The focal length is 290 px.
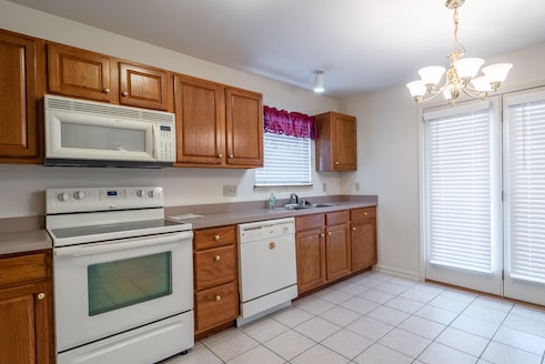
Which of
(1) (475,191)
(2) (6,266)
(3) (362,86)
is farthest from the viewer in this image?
(3) (362,86)

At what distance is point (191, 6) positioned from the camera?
6.79 ft

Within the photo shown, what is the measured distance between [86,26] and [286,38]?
1.53 metres

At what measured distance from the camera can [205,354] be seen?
2.15 m

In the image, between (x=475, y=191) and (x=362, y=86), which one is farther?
(x=362, y=86)

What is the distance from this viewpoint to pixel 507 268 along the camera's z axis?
263cm

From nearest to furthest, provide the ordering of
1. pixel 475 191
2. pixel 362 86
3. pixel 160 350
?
pixel 160 350, pixel 475 191, pixel 362 86

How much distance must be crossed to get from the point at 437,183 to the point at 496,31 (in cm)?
160

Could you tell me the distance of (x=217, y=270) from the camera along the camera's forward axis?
236 centimetres

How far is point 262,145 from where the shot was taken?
3.01m

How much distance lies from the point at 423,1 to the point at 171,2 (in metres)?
1.70

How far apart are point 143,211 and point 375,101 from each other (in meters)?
3.06

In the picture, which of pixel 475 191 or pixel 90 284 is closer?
pixel 90 284

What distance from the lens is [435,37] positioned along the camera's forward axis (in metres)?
2.31

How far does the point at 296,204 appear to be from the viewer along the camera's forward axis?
11.6 feet

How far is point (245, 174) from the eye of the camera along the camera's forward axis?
3229 mm

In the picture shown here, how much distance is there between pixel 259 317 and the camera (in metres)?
2.65

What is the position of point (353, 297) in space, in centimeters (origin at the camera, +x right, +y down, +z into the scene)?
(87, 123, 297)

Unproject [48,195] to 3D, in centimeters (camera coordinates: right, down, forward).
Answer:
(-147, 9, 211)

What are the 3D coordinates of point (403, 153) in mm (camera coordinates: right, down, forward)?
(1658, -356, 3462)

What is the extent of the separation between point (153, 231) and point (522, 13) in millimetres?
3058

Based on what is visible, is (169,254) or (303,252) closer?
(169,254)

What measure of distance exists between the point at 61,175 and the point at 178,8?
4.74ft
